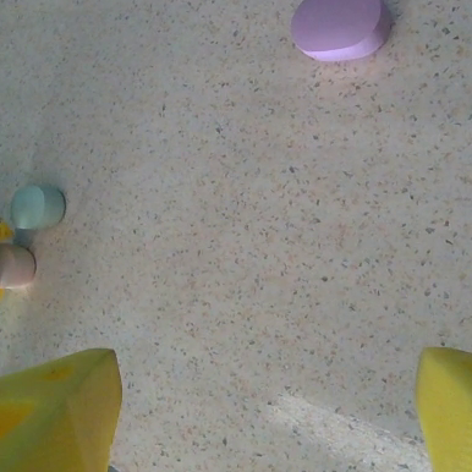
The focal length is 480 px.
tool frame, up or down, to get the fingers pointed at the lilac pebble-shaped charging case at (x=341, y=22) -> up
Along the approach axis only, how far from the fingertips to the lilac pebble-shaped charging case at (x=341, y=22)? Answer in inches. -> 9.0 inches
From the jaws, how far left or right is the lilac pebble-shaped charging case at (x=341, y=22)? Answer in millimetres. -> right 45 millimetres
